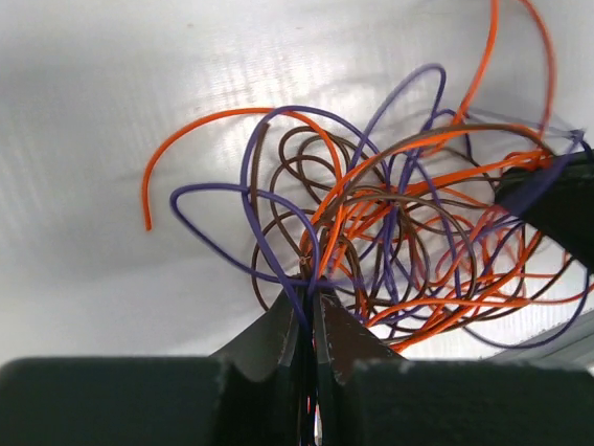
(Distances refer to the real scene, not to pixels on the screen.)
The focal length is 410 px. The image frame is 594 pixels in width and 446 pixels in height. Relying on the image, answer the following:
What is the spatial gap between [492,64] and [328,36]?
7.8cm

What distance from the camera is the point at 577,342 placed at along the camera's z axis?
0.24 m

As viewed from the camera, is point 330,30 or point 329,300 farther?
point 330,30

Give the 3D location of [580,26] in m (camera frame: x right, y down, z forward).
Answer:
(0.133, -0.092, 0.190)

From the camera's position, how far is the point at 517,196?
0.17 metres

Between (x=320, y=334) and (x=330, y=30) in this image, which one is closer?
(x=320, y=334)

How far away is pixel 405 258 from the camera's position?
183 mm

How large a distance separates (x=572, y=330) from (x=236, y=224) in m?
0.21

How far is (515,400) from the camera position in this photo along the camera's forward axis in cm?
3.0

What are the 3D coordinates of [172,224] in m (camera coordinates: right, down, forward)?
(-0.047, 0.001, 0.154)

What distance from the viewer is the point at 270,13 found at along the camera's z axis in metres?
0.15

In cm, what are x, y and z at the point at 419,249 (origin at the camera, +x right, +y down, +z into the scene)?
(5.5, 1.3, 18.6)

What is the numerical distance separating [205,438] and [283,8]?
15.1 centimetres

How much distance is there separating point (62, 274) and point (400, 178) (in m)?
0.14

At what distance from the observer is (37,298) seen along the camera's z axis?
145mm

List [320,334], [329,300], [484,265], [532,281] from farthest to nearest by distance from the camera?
[532,281]
[484,265]
[329,300]
[320,334]

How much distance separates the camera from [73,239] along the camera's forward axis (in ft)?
0.47

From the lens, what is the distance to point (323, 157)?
16.6cm

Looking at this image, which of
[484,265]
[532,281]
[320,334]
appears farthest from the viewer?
[532,281]

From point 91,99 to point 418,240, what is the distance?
13.5 centimetres

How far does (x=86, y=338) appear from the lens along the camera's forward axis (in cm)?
15.3

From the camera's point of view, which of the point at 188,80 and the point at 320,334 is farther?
the point at 188,80

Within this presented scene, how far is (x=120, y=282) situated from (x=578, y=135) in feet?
0.74
